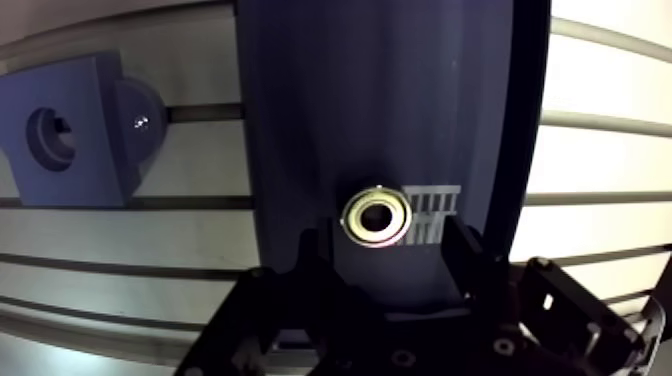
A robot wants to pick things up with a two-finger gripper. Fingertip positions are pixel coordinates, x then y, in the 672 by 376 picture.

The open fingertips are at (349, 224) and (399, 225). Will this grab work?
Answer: No

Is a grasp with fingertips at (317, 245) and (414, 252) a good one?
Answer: No

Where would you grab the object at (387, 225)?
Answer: [[317, 216], [431, 211]]

